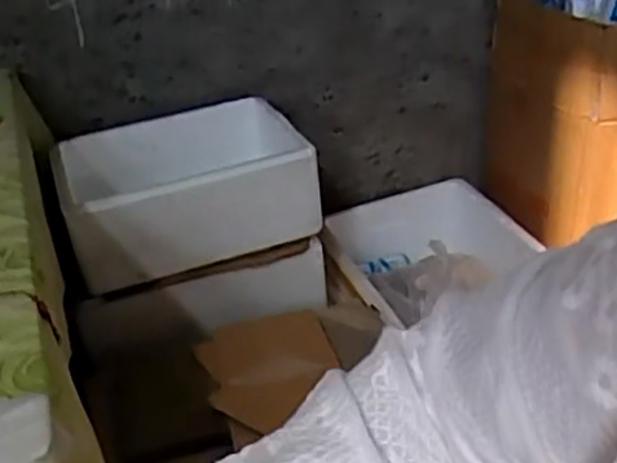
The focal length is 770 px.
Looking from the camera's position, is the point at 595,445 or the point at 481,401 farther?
the point at 481,401

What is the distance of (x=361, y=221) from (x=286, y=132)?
0.447 meters

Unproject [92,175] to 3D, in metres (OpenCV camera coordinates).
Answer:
(-0.378, -0.098, 1.335)

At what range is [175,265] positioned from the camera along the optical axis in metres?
1.164

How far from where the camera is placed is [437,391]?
32.9cm

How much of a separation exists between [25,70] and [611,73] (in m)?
0.940

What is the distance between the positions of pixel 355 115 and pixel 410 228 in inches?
10.36

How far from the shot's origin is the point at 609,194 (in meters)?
1.410

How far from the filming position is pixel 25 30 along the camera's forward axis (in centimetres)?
115.7

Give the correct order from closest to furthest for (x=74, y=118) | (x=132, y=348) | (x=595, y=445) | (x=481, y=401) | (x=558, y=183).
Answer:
(x=595, y=445) → (x=481, y=401) → (x=132, y=348) → (x=74, y=118) → (x=558, y=183)

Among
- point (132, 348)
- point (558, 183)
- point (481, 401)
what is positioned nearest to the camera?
point (481, 401)

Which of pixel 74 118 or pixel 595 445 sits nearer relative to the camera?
pixel 595 445

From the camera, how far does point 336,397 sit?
34.9cm

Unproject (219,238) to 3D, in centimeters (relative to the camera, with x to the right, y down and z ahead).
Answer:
(-13.7, 1.1, 117.4)

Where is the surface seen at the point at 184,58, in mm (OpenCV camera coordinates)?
(-212, -294, 1303)

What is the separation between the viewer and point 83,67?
1236mm

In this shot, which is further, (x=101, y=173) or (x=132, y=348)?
(x=101, y=173)

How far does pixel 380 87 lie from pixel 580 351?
1.304m

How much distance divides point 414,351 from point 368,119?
1245mm

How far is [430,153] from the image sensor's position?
1660mm

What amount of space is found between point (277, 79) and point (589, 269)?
1174 millimetres

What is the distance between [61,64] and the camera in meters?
1.217

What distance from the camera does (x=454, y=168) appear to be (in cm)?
170.4
